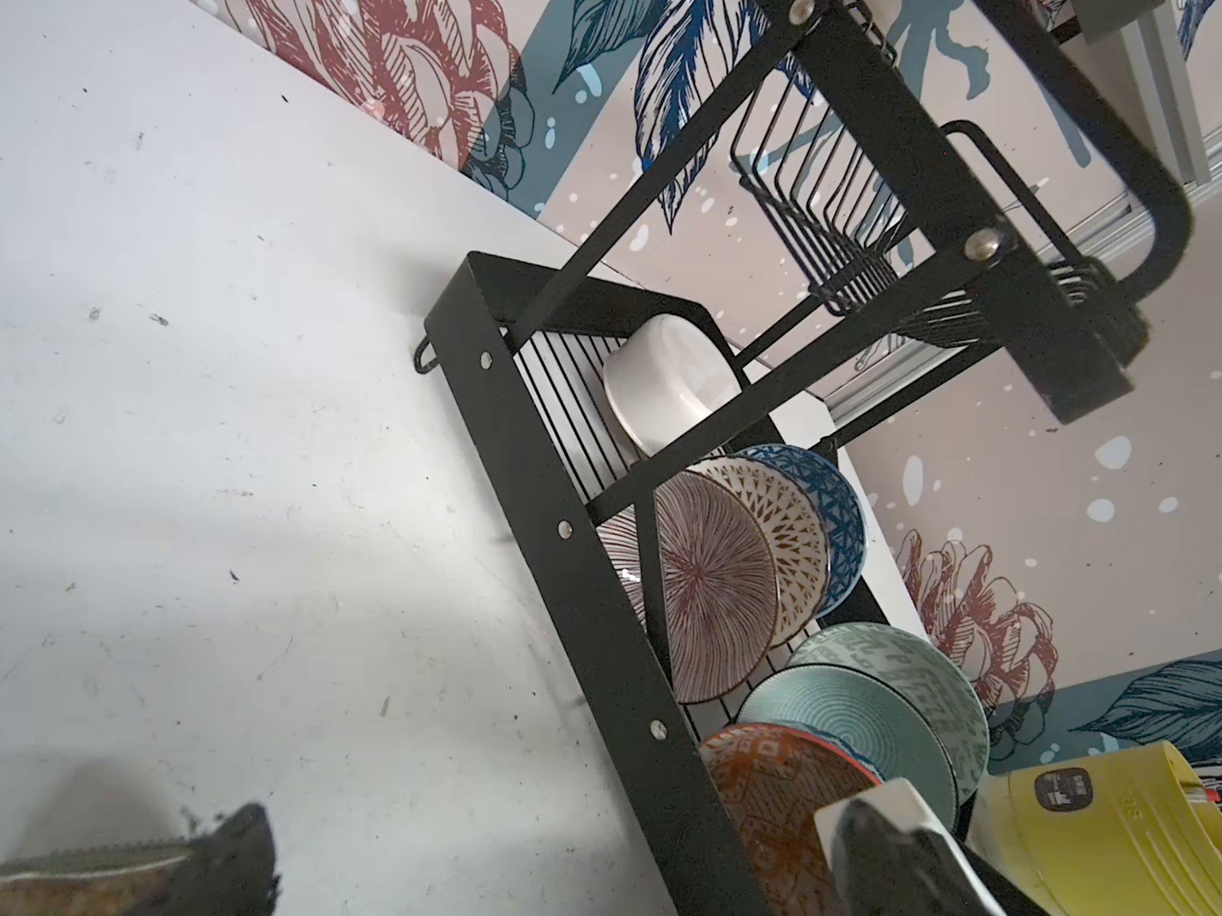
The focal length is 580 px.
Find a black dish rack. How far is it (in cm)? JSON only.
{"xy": [523, 328], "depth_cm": 29.4}
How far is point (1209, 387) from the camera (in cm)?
59.0
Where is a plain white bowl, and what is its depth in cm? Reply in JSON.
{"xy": [666, 378], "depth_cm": 39.3}
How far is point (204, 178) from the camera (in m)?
0.32
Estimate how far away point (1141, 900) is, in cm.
42.8
